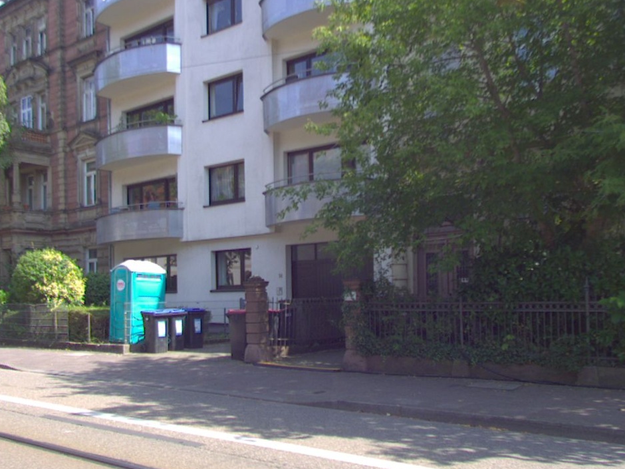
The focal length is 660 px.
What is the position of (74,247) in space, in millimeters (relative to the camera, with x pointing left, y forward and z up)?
(10335, 28240, -536)

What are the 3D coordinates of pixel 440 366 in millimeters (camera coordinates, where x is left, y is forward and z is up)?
(-2144, 11166, -2157)

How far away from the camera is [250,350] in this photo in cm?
1350

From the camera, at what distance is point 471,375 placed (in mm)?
10752

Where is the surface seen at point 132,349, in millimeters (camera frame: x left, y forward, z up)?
(4605, 16567, -2849)

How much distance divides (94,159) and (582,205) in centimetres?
2152

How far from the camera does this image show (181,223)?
76.6 ft

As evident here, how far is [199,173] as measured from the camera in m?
23.1

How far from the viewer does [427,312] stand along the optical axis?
11282 mm

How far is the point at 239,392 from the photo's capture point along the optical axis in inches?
410

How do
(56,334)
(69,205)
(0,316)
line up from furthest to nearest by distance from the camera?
(69,205)
(0,316)
(56,334)

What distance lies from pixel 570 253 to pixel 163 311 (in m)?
10.3

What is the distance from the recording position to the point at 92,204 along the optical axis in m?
30.4

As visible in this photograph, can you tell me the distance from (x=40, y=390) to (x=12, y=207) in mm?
19241

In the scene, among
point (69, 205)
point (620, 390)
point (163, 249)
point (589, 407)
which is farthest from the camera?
point (69, 205)

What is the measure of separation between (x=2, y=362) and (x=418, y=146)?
10964 millimetres

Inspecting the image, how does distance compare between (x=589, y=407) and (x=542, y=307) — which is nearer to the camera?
(x=589, y=407)

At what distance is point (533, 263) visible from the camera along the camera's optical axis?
10.4m

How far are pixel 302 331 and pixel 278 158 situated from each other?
24.6ft

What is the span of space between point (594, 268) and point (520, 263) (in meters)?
1.08

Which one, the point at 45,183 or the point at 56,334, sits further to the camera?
the point at 45,183

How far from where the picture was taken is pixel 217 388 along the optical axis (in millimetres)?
10931

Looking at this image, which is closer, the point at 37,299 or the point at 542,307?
the point at 542,307
